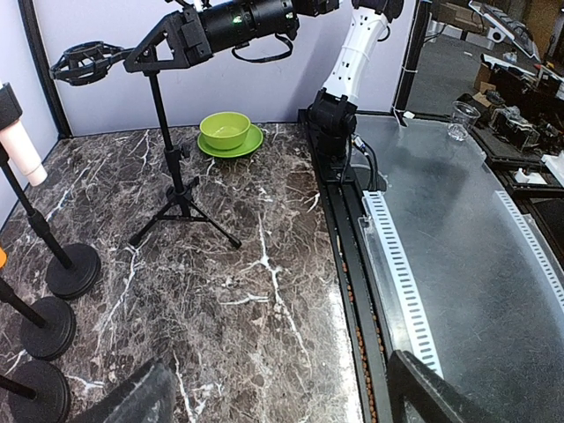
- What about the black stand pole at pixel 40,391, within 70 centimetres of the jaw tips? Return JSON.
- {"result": true}
